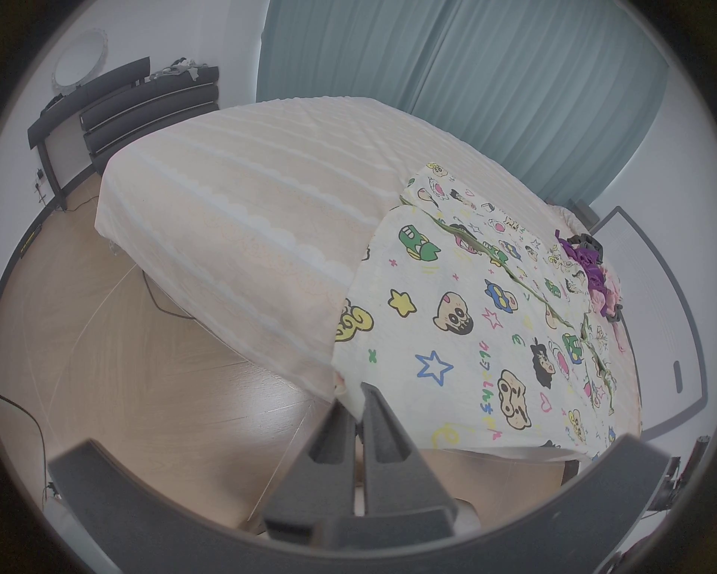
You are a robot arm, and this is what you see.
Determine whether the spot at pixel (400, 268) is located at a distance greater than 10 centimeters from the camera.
Yep.
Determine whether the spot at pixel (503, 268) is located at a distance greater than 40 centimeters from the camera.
Nope.
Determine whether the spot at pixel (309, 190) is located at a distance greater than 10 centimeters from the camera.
Yep.
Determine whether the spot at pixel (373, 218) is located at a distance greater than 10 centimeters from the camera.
Yep.
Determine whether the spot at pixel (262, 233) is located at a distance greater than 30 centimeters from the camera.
Nope.
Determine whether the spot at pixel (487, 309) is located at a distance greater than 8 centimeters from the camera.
Yep.
